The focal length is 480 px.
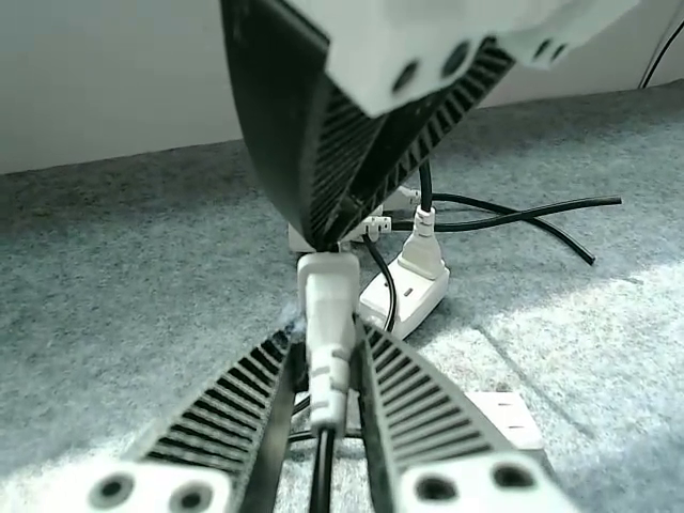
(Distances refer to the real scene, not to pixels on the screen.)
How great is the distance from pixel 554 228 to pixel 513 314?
0.111 meters

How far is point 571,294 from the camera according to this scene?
0.310 metres

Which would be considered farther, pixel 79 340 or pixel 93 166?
pixel 93 166

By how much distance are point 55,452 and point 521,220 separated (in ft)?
1.112

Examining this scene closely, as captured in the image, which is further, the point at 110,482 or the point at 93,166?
the point at 93,166

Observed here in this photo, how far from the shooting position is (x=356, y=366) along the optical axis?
0.119 metres

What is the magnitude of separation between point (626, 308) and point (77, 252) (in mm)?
357

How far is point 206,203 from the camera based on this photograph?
386mm

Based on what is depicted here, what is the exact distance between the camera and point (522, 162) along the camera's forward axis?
0.441 metres

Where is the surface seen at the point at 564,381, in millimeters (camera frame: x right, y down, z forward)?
(115, 64, 249)

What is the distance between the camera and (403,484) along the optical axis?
0.239ft

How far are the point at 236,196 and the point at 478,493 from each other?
0.355 meters

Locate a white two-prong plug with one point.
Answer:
(326, 305)

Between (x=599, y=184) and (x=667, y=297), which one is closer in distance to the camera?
(x=667, y=297)

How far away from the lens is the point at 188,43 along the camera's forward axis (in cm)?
36.6

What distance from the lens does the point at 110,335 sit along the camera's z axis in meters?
0.265

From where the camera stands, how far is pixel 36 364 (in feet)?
0.807

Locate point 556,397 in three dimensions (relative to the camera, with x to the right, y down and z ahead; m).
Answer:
(0.106, 0.070, 0.241)
